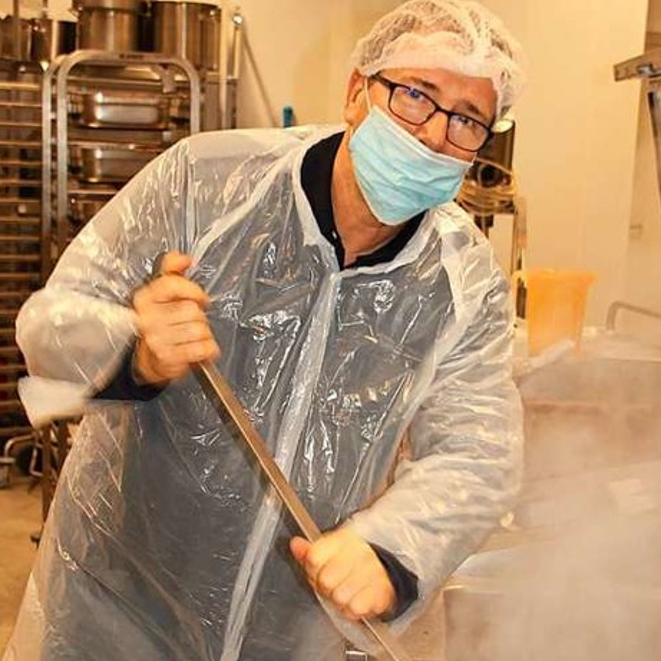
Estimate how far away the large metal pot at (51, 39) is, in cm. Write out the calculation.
Edge pixels: (48, 16), (48, 62)
Physical size ≈ 18.7 cm
Size in the image = 62 − 16 = 46 px
Focal length ≈ 1120 px
Distance = focal length × physical size ÷ size in the image = 1120 × 18.7 ÷ 46 = 455.3 cm
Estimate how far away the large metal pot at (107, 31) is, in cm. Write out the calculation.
Edge pixels: (76, 30), (138, 30)
Physical size ≈ 24.4 cm
Size in the image = 138 − 76 = 62 px
Distance = focal length × physical size ÷ size in the image = 1120 × 24.4 ÷ 62 = 440.8 cm
